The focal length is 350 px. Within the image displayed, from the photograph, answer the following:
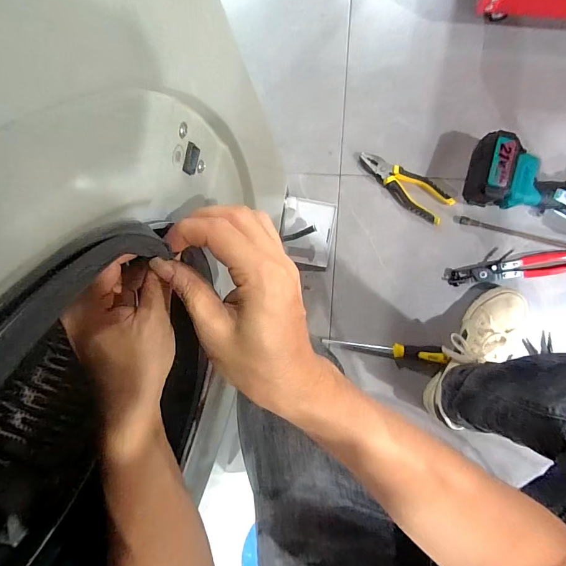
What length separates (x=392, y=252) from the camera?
2.105 feet

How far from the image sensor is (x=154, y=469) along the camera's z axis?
0.259 metres

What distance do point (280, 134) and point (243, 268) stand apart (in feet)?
1.751

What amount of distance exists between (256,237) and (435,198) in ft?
1.678

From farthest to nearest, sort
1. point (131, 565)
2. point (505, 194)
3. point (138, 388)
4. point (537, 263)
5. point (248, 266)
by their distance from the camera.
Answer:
point (537, 263)
point (505, 194)
point (131, 565)
point (138, 388)
point (248, 266)

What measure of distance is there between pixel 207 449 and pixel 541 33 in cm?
82.6

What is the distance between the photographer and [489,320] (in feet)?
1.906

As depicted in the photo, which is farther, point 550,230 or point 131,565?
point 550,230

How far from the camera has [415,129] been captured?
0.610 metres

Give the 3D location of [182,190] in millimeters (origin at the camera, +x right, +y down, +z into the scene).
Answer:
(-65, -60, 225)

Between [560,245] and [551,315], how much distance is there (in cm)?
12.4

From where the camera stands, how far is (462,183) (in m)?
0.606

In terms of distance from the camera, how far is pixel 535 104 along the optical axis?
1.937ft

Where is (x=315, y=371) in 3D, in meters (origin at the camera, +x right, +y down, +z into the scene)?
(0.020, 0.054, 0.220)

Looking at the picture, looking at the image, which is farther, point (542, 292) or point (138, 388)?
point (542, 292)

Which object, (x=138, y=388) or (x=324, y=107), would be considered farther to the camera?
(x=324, y=107)

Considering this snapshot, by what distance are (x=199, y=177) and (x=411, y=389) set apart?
1.864 feet

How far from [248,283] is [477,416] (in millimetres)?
456

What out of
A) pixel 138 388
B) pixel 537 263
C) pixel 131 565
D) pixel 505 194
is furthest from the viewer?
pixel 537 263

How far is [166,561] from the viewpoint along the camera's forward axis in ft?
0.854

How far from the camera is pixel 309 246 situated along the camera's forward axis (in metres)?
0.645

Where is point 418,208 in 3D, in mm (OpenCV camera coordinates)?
(244, -135, 619)

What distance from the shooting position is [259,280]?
0.189 meters
